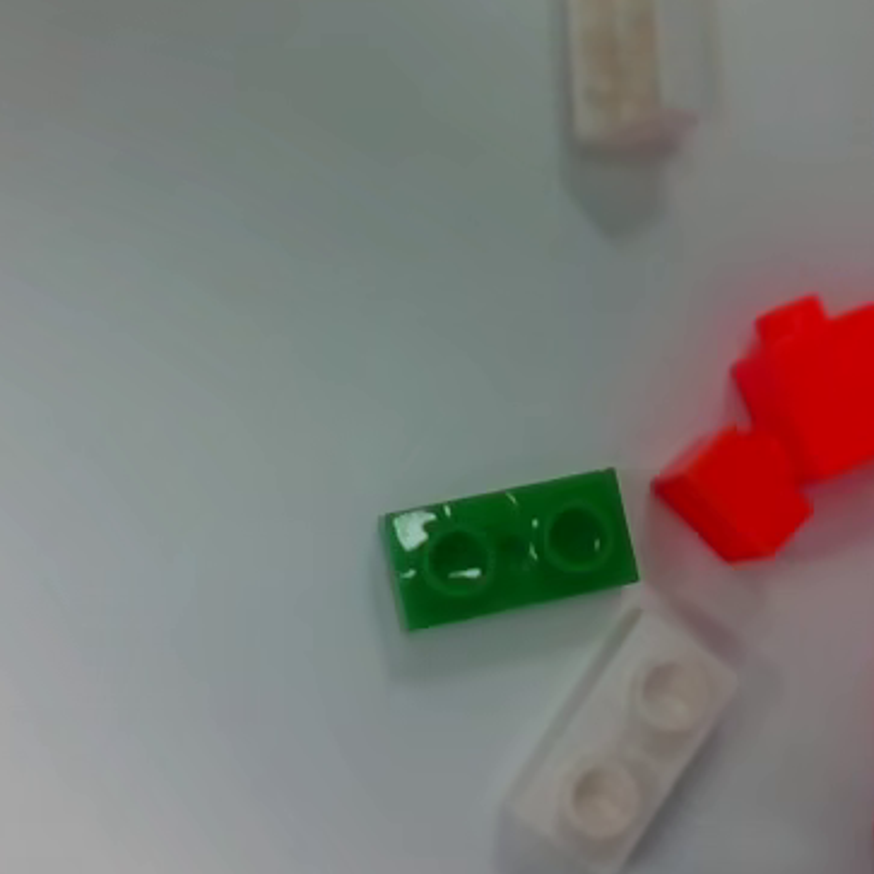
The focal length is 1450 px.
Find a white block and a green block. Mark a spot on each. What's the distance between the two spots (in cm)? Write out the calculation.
White block: pixel (617, 740), depth ≈ 18.5 cm
Green block: pixel (514, 547), depth ≈ 18.9 cm
Offset across the image ≈ 2.7 cm
Depth offset = 18.9 - 18.5 = 0.4 cm
Distance = sqrt(offset across the image^2 + depth offset^2) = sqrt(2.7^2 + 0.4^2) = 2.7 cm
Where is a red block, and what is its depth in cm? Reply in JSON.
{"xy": [848, 405], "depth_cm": 19.0}
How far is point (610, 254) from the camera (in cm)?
20.3
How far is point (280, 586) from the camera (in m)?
0.19
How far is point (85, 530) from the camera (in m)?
0.19
